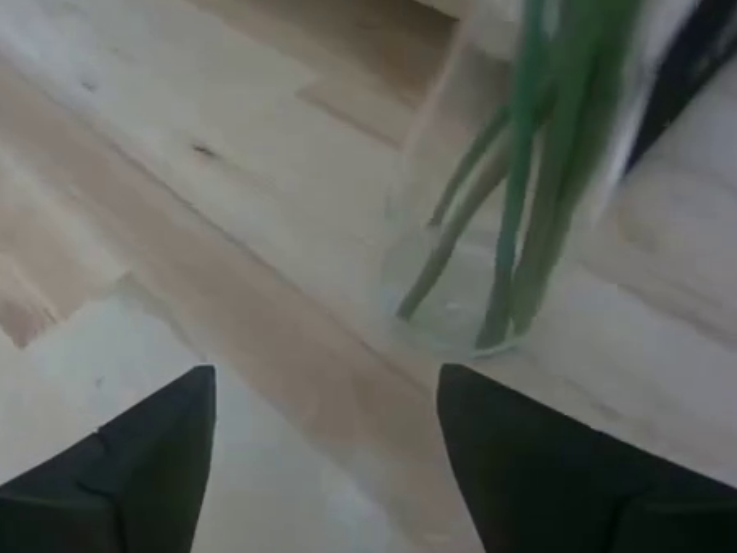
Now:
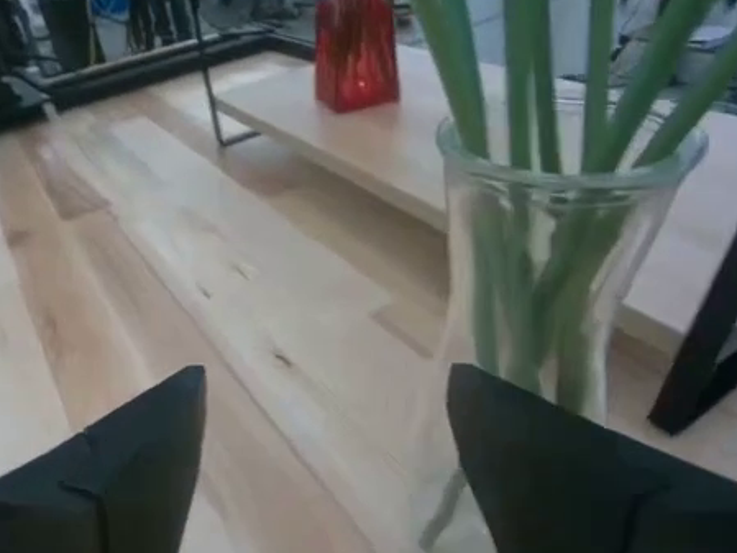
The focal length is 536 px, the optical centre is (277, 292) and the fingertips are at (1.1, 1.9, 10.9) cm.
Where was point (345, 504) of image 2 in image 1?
[309, 290]
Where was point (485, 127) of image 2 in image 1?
out of view
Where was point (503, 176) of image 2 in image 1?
out of view
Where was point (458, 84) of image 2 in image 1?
out of view
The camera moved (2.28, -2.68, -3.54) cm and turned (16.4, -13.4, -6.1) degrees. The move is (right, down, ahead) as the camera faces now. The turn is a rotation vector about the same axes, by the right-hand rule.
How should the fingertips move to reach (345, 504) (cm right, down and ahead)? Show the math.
In image 1: (309, 290)
Lens distortion: small
Corrected for the turn = (309, 290) rotated by (-16.4, 13.4, 6.1) degrees = (435, 462)
Disparity in x = 435 - 345 = 90 px
Pixels from centre = 435 - 277 = 158 px
Depth = (focal length × move right - pixels from centre × move ahead) / disparity = (536 × 2.28 - 158 × (-3.54)) / 90 = (1222.08 - (-559.32)) / 90 = 1781.4 / 90 = 19.8 cm
Right of the camera = (x - centre x) × depth / focal length = (345 - 277) × 19.8 / 536 = 2.5 cm
Down from the camera = (y - centre y) × depth / focal length = (504 - 292) × 19.8 / 536 = 7.8 cm
From the fingertips = (right, down, depth) - fingertips = (2.5, 7.8, 19.8) - (1.1, 1.9, 10.9) = (1.4, 5.9, 8.9) cm
Between the fingers? no
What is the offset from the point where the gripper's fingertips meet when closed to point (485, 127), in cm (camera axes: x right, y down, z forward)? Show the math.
In image 1: out of view, so can't triangulate
Depth by eye ≈ 10.5 cm
Right of the camera = (x - centre x) × depth / focal length = (485 - 277) × 10.5 / 536 = 4.1 cm
Down from the camera = (y - centre y) × depth / focal length = (127 - 292) × 10.5 / 536 = -3.2 cm
From the fingertips = (right, down, depth) - fingertips = (4.1, -3.2, 10.5) - (1.1, 1.9, 10.9) = (3.0, -5.1, -0.4) cm
Between the fingers? no
